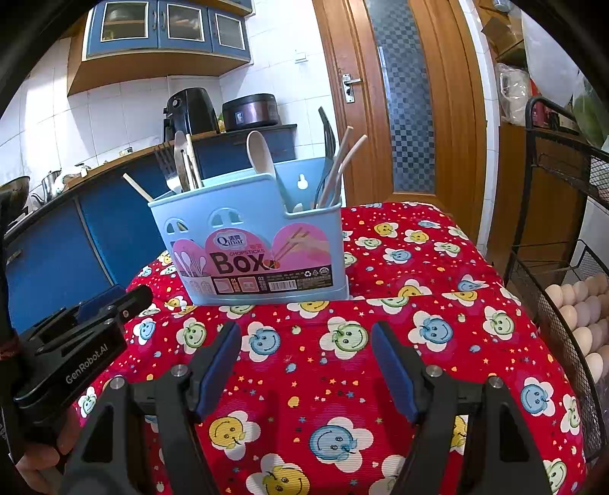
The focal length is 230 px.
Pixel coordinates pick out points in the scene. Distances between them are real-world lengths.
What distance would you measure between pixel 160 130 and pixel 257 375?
1.370 meters

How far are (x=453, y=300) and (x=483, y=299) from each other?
3.6 cm

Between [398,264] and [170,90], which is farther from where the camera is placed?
[170,90]

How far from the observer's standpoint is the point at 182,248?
21.3 cm

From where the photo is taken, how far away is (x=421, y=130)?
100.2 cm

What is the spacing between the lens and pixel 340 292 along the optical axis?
231mm

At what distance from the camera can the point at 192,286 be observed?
0.243m

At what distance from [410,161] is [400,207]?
3.156 ft

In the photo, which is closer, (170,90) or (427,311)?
(427,311)

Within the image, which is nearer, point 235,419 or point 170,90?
point 235,419

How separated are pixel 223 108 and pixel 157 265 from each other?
43.86 inches

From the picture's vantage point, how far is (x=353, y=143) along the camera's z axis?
46.55 inches

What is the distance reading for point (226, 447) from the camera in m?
0.117

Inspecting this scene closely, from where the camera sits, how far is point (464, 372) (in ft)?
0.418

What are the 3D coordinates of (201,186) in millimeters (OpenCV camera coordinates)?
(-117, -88, 234)

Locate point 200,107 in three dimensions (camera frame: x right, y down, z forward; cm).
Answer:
(-48.9, -72.6, 82.2)

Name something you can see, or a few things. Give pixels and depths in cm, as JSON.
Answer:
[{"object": "beige spoon", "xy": [261, 152], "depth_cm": 20.8}]

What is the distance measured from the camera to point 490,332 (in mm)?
151
